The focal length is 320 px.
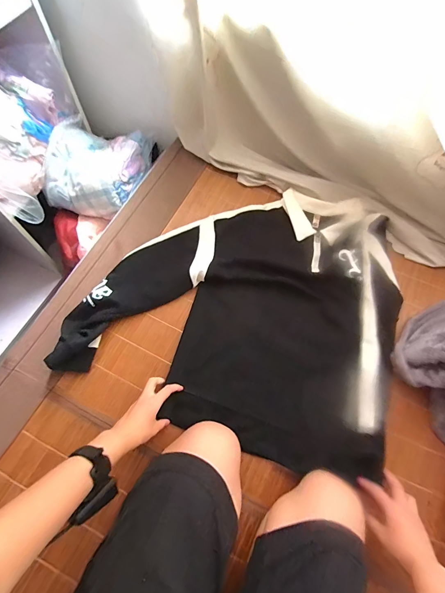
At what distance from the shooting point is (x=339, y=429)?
0.620 meters

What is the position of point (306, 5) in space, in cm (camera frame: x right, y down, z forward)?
(20.4, -70.2, 71.9)

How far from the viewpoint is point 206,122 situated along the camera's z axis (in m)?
0.783

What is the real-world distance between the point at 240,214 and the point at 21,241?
30.60 inches

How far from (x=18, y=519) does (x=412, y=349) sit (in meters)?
0.679

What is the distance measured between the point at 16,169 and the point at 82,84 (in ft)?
1.176

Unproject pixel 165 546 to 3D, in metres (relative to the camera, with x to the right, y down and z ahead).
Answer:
(-0.079, 0.348, 0.466)

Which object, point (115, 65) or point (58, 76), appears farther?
point (115, 65)

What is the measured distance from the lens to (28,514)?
38.6 cm

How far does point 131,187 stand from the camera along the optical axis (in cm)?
93.6

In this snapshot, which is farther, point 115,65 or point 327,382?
point 115,65

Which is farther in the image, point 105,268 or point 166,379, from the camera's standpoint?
point 105,268

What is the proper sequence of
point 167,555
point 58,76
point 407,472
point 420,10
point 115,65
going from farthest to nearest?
point 115,65, point 58,76, point 420,10, point 407,472, point 167,555

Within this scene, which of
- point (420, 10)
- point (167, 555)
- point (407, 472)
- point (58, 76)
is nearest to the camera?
point (167, 555)

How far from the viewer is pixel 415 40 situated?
0.712 meters

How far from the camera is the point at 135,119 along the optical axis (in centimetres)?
117.5

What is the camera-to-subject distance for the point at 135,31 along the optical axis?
3.179 ft

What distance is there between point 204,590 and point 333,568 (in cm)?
17.5

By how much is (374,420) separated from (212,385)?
1.052 feet

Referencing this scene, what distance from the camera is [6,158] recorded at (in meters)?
0.846

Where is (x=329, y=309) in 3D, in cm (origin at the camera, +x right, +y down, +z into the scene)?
(22.5, 2.7, 65.9)

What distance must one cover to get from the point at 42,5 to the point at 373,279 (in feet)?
3.385

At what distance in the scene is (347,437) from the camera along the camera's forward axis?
61.2 centimetres
